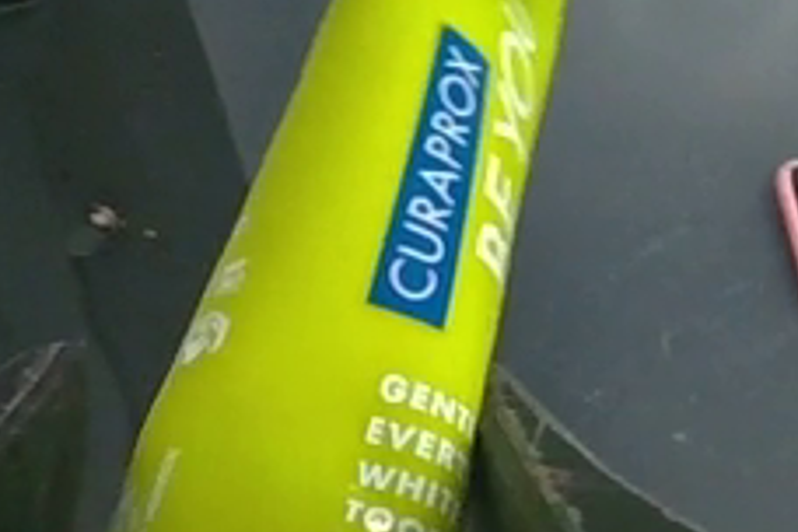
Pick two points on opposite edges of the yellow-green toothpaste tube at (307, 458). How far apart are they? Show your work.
True size ≈ 2.8 cm
Opposite edges: (156, 407), (461, 510)
Size in pixels = sqrt((461 - 156)^2 + (510 - 407)^2) = 322 px
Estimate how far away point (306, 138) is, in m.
0.133
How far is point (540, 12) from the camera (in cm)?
15.9
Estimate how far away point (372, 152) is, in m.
0.129
